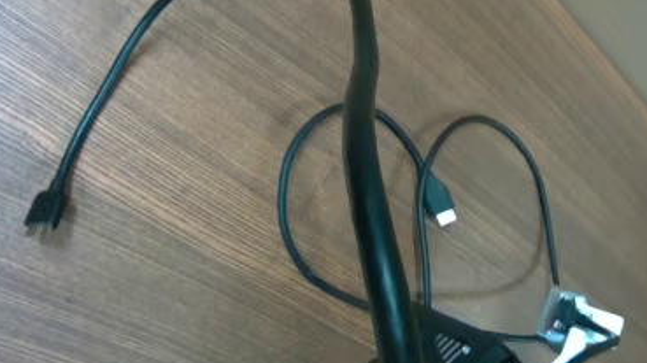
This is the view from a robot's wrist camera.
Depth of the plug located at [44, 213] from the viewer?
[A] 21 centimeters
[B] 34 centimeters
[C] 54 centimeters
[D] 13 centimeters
B
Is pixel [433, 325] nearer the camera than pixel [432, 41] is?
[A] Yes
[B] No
A
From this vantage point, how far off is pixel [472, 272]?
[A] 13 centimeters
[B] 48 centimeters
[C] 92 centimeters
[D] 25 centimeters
B
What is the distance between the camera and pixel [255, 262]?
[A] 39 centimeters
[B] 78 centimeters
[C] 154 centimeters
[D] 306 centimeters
A
